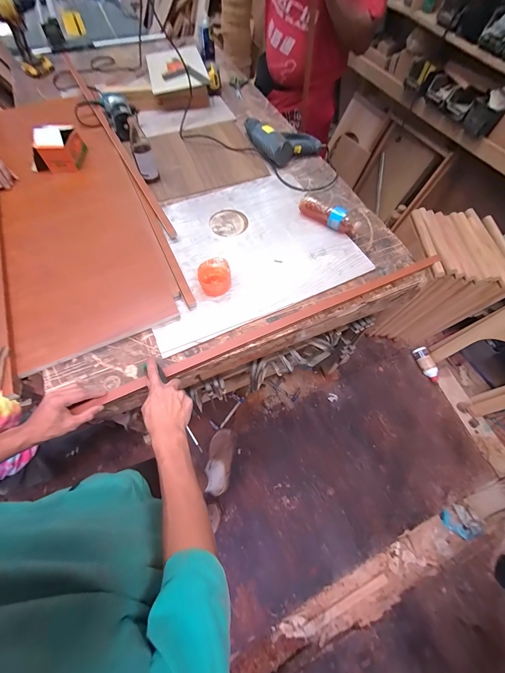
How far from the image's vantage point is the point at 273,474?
1.264 meters

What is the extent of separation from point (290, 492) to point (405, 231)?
1293mm

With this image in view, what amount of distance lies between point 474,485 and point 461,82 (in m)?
1.830

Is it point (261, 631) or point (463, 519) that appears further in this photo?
point (463, 519)

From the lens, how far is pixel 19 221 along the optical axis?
76.8cm

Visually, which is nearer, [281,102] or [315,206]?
[315,206]

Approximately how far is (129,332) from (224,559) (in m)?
1.053

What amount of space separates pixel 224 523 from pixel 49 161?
57.63 inches

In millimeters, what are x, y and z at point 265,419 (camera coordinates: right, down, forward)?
(65, 409, 1367)

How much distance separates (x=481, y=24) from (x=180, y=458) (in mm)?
1883

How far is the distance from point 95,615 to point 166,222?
79.7 cm

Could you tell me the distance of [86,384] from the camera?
0.594 meters

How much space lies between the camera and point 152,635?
28.6 centimetres

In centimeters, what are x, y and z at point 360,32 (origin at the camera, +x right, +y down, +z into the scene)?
(37.7, -106.1, 96.5)

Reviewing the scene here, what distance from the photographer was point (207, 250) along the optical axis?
2.512 feet

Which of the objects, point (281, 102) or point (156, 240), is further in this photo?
point (281, 102)

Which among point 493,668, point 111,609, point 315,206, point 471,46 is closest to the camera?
point 111,609

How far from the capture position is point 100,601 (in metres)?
0.293

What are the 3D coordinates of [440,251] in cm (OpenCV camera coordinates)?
(77.9, -35.3, 114.8)

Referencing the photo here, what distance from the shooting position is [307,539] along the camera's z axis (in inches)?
45.61

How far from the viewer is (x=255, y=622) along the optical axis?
3.454ft

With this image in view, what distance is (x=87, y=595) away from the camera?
0.286 meters

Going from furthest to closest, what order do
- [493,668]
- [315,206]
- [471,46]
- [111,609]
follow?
[471,46], [493,668], [315,206], [111,609]
